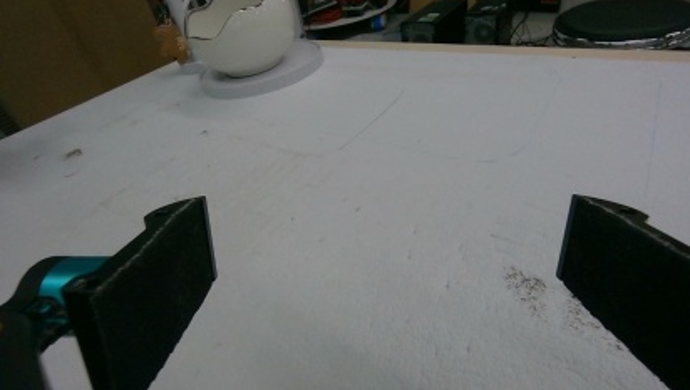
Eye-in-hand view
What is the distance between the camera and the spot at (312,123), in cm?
About 35.0 cm from the camera.
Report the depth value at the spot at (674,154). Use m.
It's 0.224 m away.
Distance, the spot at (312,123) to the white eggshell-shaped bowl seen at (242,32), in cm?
Roughly 14.5 cm.
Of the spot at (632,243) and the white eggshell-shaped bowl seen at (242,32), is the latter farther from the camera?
yes
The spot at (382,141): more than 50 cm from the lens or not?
no
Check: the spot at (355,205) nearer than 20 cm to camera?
no
